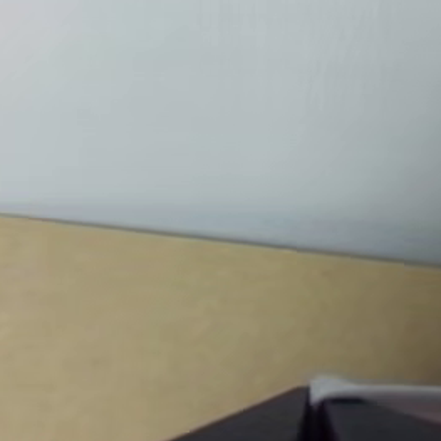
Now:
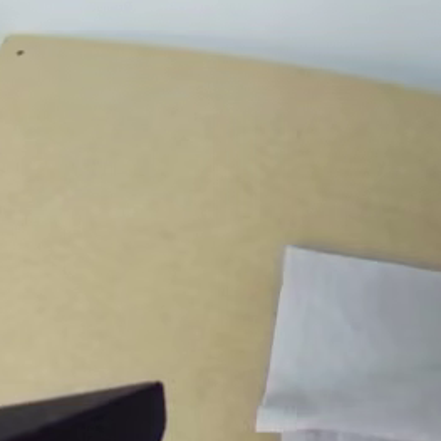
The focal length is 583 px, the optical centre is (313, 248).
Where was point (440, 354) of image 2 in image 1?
out of view
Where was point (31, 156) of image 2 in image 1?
out of view
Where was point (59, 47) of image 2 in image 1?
out of view
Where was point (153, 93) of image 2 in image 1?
[66, 318]
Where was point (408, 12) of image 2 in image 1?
out of view
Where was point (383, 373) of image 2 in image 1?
out of view
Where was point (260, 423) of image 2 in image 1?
out of view
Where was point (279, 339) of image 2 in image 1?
out of view
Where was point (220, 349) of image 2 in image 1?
out of view
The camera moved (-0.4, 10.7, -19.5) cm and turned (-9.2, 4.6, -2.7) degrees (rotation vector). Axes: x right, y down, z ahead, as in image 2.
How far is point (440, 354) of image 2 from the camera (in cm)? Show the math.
Match in image 1: out of view, so can't triangulate
Depth by eye ≈ 33.3 cm
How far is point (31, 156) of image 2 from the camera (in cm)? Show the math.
Match in image 1: out of view, so can't triangulate
Depth by eye ≈ 36.2 cm
